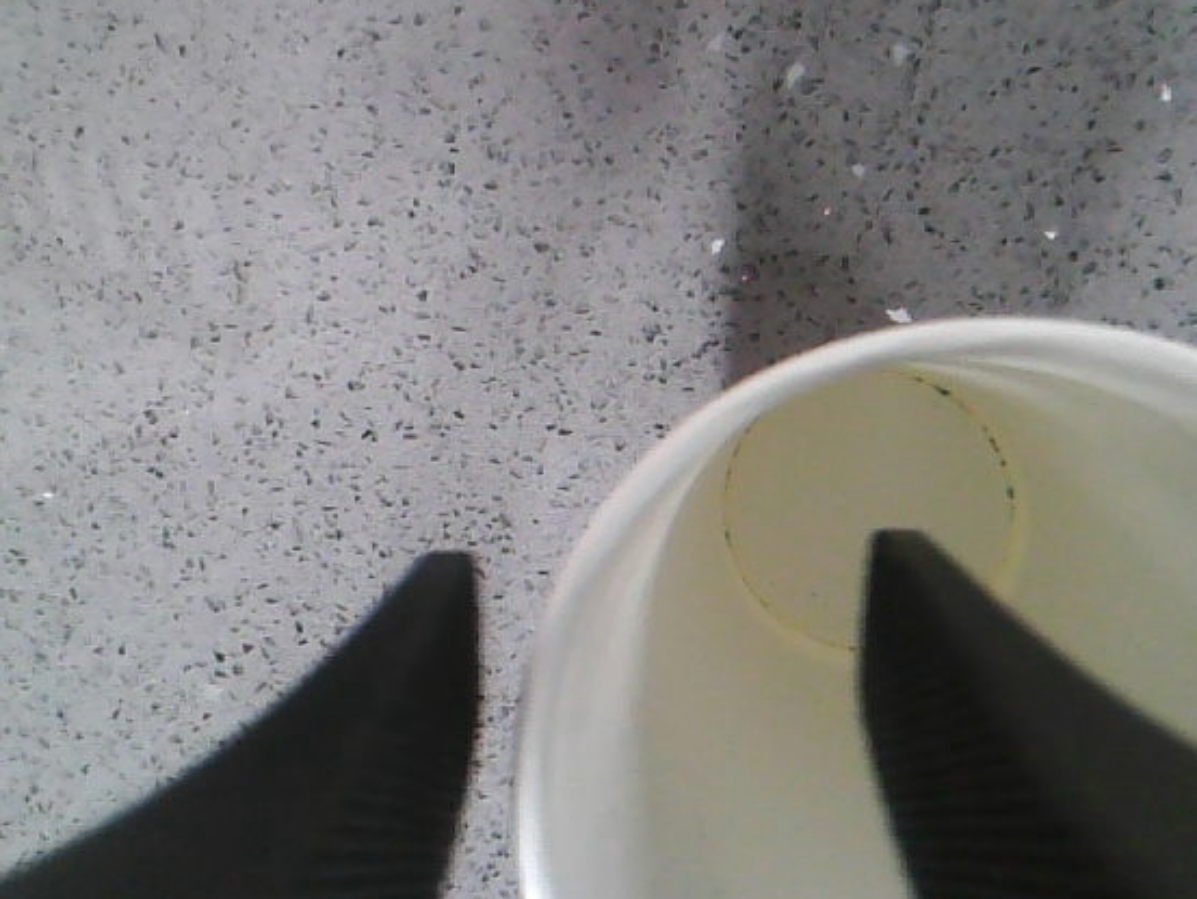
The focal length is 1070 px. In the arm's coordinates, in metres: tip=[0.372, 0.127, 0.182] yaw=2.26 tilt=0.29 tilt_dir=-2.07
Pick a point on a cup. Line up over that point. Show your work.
Cup: pixel (1163, 507)
Spot straight below the gripper: (691, 526)
Gap right in the picture ≈ 0.062 m
Gap up in the picture ≈ 0.006 m
Picture right, in the arm's axes = (cos(yaw), sin(yaw)) = (cos(2.26), sin(2.26)) = (-0.636, 0.772)
Picture up, in the arm's axes = (-sin(yaw), cos(yaw)) = (-0.772, -0.636)
Move = gap right * picture right + gap up * picture up = 0.062 * (-0.636, 0.772) + 0.006 * (-0.772, -0.636) = (-0.044, 0.044) m
New position = tip + move = (0.372, 0.127) + (-0.044, 0.044) = (0.328, 0.171) m
Length of the move = sqrt((-0.044)^2 + 0.044^2) = 0.062 m
Lined up before moving (within 0.02 m)? 0.062 >= 0.02, so no
